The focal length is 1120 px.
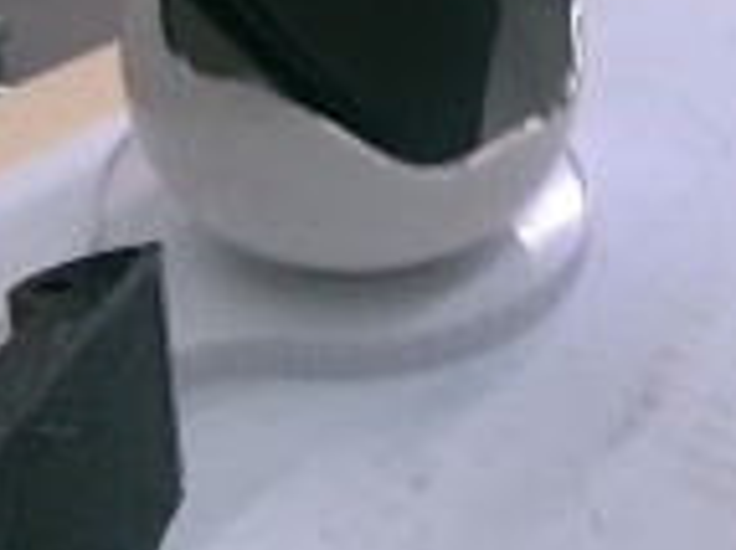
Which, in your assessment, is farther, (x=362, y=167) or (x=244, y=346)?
(x=244, y=346)

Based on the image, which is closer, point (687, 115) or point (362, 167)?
point (362, 167)

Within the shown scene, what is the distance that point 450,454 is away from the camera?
0.310 metres

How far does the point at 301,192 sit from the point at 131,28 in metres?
0.065

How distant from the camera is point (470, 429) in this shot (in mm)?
318

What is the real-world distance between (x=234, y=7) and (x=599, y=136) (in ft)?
0.772

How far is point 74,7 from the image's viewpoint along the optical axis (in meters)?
1.970

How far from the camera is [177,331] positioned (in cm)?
33.1

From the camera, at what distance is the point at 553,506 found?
295 mm

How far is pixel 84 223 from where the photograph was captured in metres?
0.375

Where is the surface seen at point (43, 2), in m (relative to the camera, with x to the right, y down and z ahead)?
(-0.552, -0.469, 1.990)

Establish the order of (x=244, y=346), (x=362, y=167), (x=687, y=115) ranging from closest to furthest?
(x=362, y=167)
(x=244, y=346)
(x=687, y=115)

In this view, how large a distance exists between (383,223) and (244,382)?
65 millimetres

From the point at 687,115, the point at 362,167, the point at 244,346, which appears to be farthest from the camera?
the point at 687,115

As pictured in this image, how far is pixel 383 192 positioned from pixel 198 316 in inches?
2.89

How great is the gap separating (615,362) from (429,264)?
6.6 cm

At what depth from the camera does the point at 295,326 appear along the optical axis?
0.333 metres

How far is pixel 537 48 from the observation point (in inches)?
13.47

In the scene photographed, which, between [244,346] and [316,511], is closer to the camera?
[316,511]

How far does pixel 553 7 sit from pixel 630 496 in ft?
0.493

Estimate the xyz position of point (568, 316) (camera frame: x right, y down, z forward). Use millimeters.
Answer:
(65, 13, 357)

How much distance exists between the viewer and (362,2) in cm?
27.9

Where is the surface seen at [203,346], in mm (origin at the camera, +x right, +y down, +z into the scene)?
(-47, 21, 328)
